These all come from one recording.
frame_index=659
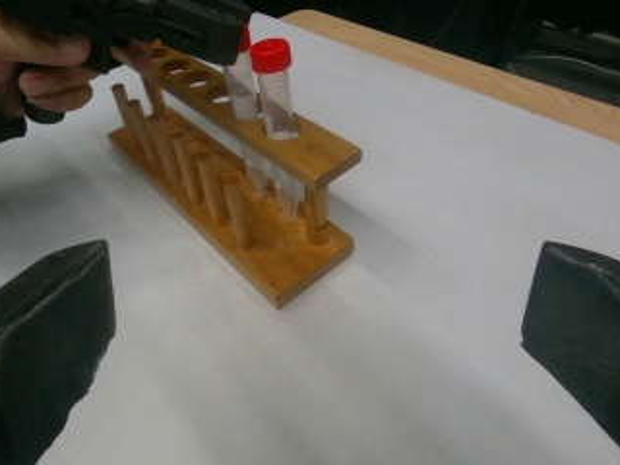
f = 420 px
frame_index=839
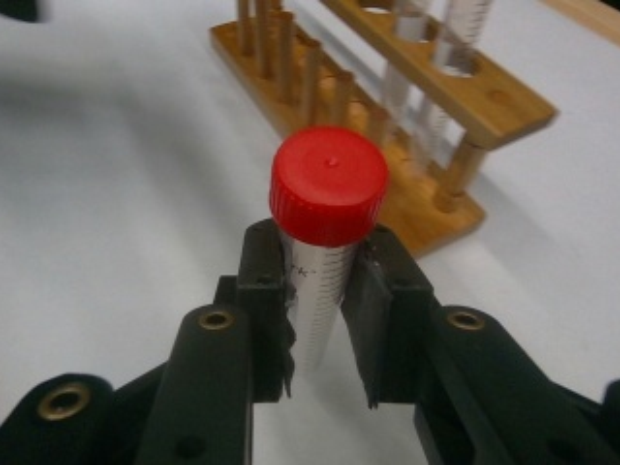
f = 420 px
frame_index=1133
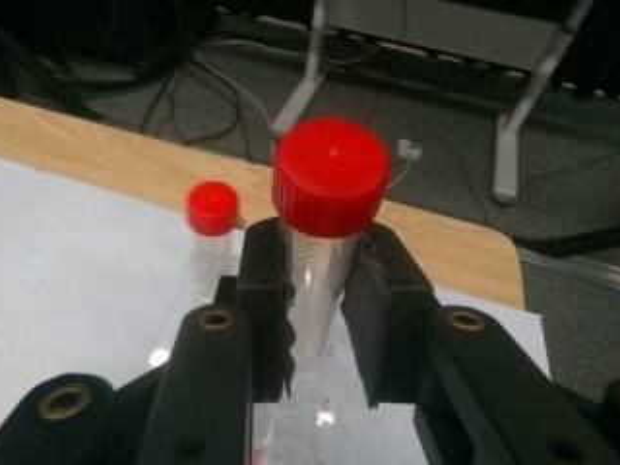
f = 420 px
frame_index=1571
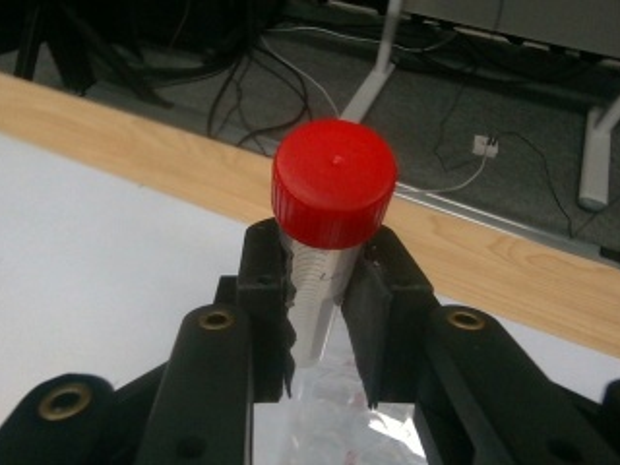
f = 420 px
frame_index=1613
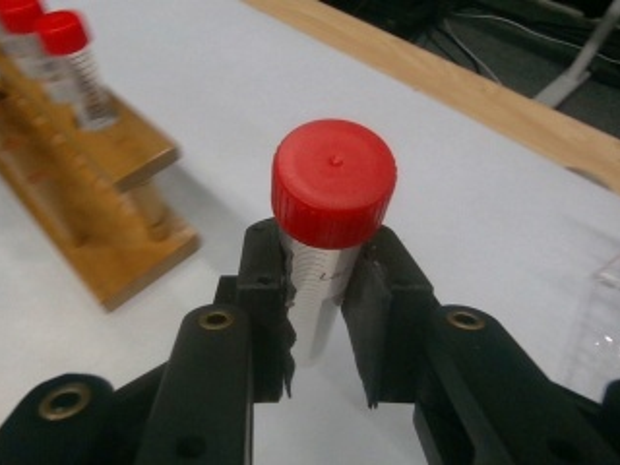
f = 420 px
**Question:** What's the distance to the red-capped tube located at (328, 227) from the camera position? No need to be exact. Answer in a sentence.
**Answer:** It's about 69 millimeters away.

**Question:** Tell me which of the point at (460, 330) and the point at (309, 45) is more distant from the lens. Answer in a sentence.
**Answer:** The point at (309, 45), it's more distant.

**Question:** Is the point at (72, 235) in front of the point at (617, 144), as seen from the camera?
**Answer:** yes

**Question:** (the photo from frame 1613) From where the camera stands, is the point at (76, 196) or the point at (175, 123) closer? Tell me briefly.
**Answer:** Looks like the point at (76, 196).

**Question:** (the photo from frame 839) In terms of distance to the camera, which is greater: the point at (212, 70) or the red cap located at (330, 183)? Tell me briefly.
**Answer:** Probably the point at (212, 70).

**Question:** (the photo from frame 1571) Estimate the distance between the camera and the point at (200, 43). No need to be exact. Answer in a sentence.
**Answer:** That's 1461 millimeters.

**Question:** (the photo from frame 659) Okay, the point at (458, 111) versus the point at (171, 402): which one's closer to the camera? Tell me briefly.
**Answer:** Looks like the point at (171, 402).

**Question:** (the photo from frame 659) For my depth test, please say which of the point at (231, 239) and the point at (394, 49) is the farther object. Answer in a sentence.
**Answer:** I think the point at (394, 49).

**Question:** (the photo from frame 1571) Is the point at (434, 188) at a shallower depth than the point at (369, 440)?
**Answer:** no

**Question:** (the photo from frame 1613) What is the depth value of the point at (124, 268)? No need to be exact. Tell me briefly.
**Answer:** Roughly 233 millimeters.

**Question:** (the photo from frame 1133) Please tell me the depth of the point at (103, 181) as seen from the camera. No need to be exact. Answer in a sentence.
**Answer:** I'd estimate 363 millimeters.

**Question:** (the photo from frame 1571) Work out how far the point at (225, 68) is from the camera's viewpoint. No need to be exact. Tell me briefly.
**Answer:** Close to 1610 millimeters.

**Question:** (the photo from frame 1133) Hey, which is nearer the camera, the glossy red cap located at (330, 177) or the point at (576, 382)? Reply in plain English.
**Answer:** The glossy red cap located at (330, 177), by the look of it.

